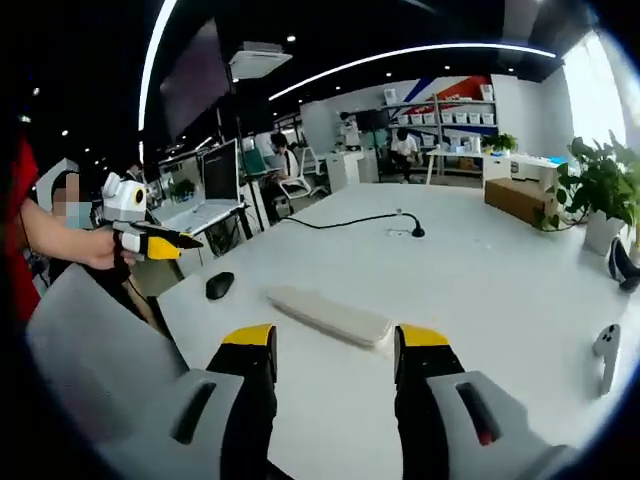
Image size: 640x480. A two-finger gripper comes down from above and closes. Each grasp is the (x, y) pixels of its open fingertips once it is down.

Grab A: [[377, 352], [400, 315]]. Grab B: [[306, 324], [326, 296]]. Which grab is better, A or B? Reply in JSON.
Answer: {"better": "B", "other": "slips"}

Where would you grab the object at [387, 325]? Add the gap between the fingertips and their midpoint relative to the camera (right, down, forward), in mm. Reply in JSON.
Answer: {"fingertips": [[309, 324], [331, 299]], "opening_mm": 74, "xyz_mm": [-17, 147, 380]}

